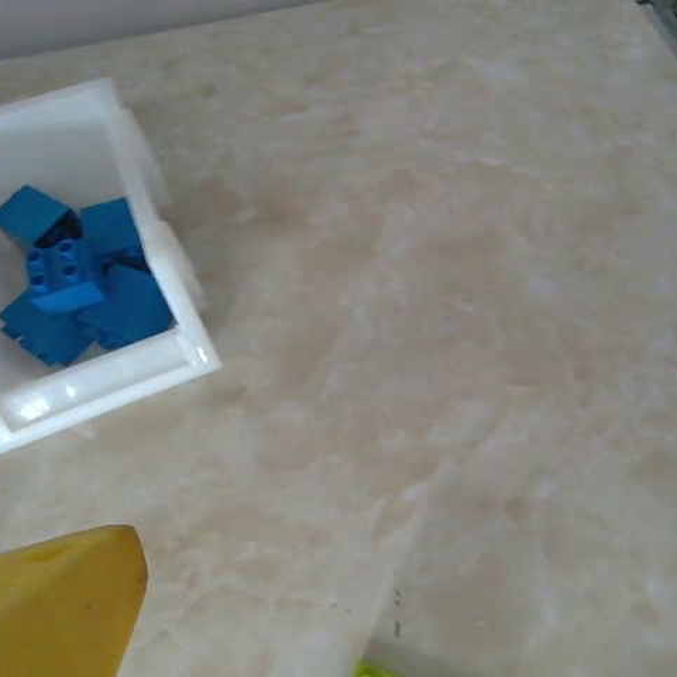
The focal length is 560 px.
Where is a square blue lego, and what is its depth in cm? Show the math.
Location: (64, 271)
Edge pixels: (54, 245), (74, 310)
Apparent size = √((74 - 54)² + (310 - 245)²) = 68 px
True size ≈ 3.7 cm
Distance = focal length · true size / apparent size = 560 · 3.7 / 68 = 30.5 cm
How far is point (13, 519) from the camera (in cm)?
29.1
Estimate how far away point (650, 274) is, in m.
0.356
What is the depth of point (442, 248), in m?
0.365
